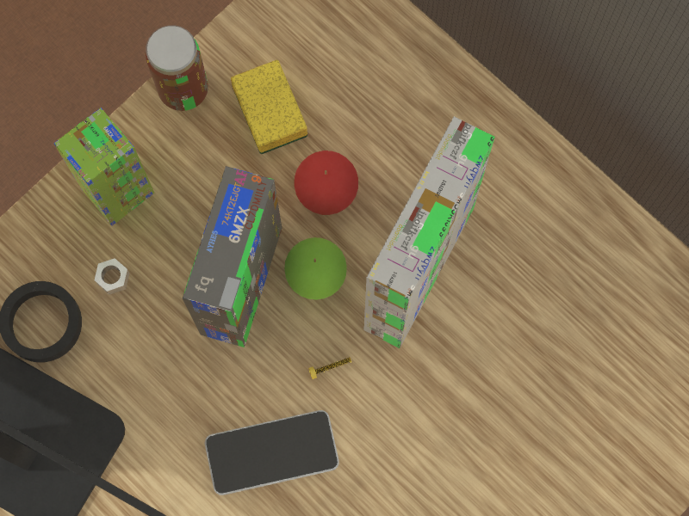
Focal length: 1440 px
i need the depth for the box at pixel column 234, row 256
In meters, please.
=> 1.7 m
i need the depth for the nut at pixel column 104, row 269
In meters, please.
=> 1.9 m
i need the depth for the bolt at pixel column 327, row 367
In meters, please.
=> 1.8 m
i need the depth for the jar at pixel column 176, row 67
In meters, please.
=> 1.8 m
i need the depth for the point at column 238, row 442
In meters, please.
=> 1.8 m
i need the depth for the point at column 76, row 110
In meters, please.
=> 2.7 m
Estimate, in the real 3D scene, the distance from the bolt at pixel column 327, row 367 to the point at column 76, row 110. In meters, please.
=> 1.1 m
